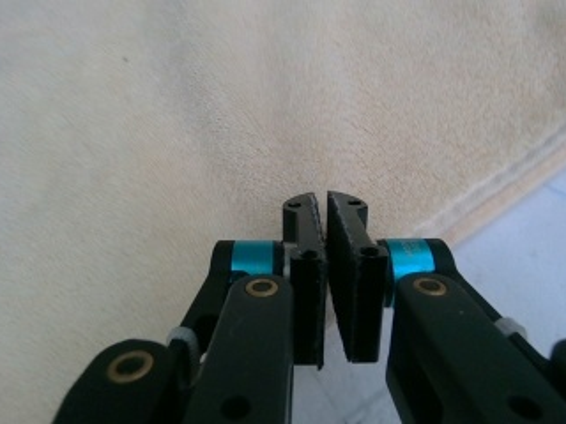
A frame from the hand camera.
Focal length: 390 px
[INFO] z offset the surface at x=565, y=43 from the surface at x=453, y=317: 11 centimetres
[INFO] depth reading for the towel at x=84, y=133: 16 centimetres
[INFO] depth at the surface at x=437, y=179: 14 centimetres
[INFO] estimated depth of the surface at x=312, y=235: 9 centimetres
[INFO] dist the surface at x=437, y=179 to the towel at x=84, y=133: 14 centimetres
[INFO] the surface at x=526, y=60 camera depth: 17 centimetres
[INFO] the surface at x=526, y=60 / the surface at x=453, y=317 distance: 15 centimetres
[INFO] sensor-to-surface at x=99, y=331 distance: 12 centimetres
